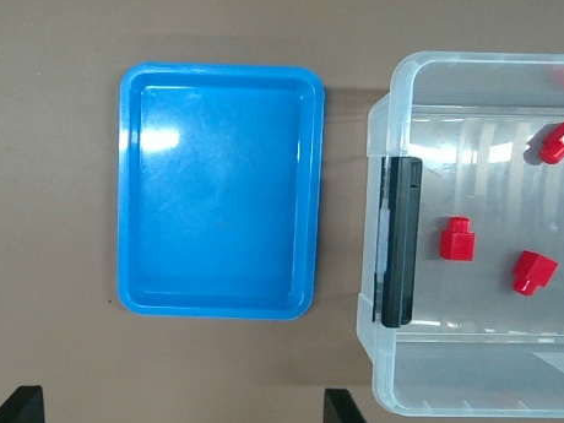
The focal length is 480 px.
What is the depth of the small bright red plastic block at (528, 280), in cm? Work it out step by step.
True span ≈ 5.8 cm
Edge pixels: (521, 294), (542, 255)
Span in pixels = √((542 − 521)² + (294 − 255)²) = 44 px
Depth = focal length × true span ÷ span in pixels = 480 × 5.8 ÷ 44 = 63.3 cm
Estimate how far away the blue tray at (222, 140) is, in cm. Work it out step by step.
True span ≈ 33.1 cm
Edge pixels: (215, 317), (223, 65)
Span in pixels = √((223 − 215)² + (317 − 65)²) = 252 px
Depth = focal length × true span ÷ span in pixels = 480 × 33.1 ÷ 252 = 63.0 cm
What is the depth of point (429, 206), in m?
0.653
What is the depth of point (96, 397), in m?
0.692
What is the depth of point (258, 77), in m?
0.609
